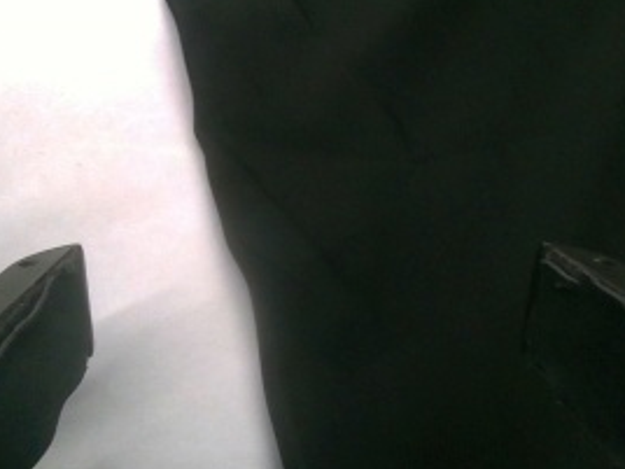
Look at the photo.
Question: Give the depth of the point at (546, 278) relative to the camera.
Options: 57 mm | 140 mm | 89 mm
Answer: 89 mm

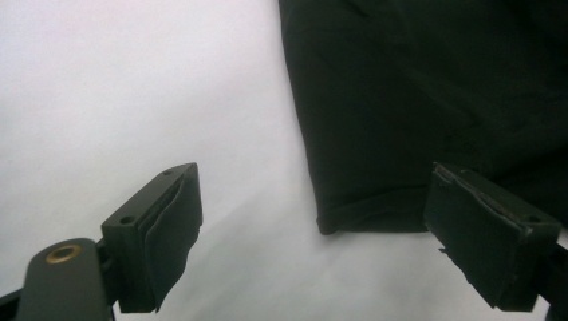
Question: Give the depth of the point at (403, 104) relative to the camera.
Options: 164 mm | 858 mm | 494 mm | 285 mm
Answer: 164 mm

